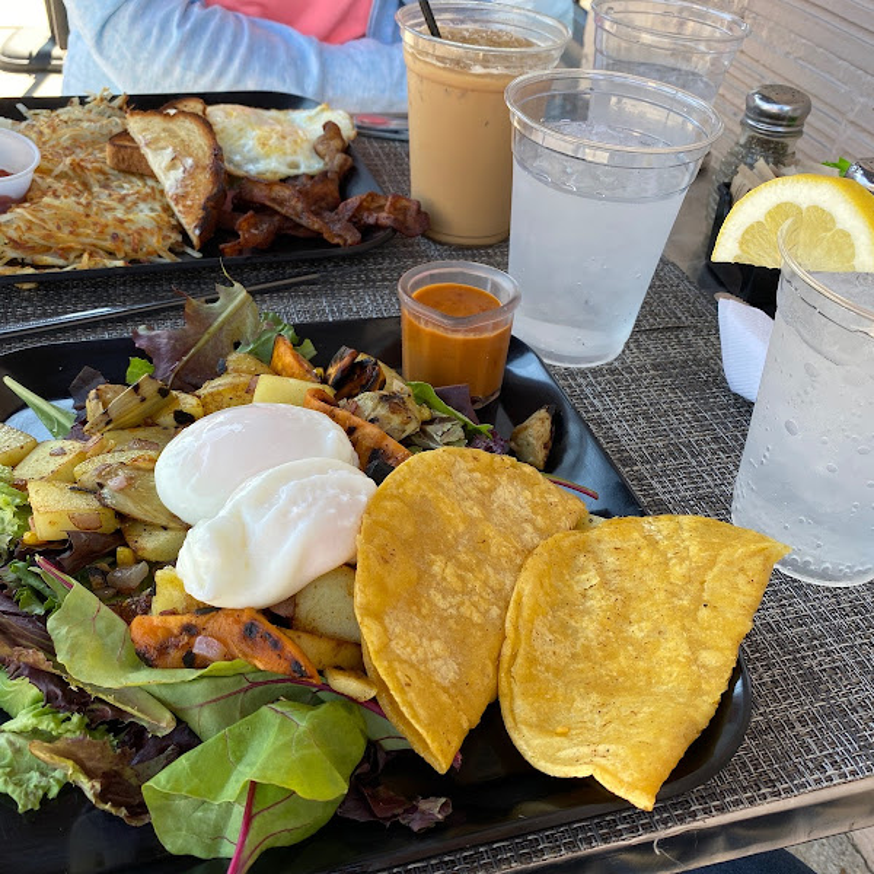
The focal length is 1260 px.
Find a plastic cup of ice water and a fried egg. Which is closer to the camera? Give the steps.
Plastic cup of ice water: pixel (596, 201), depth: about 60.2 cm
Fried egg: pixel (274, 139), depth: about 78.4 cm
Compare the depths: 60.2 < 78.4
Closer: plastic cup of ice water
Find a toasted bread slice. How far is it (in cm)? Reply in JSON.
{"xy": [184, 166], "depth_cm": 72.9}
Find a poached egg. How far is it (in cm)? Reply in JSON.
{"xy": [241, 453], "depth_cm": 50.0}
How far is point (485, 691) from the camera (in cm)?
46.3
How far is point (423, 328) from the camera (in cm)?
60.4
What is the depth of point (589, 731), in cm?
45.0
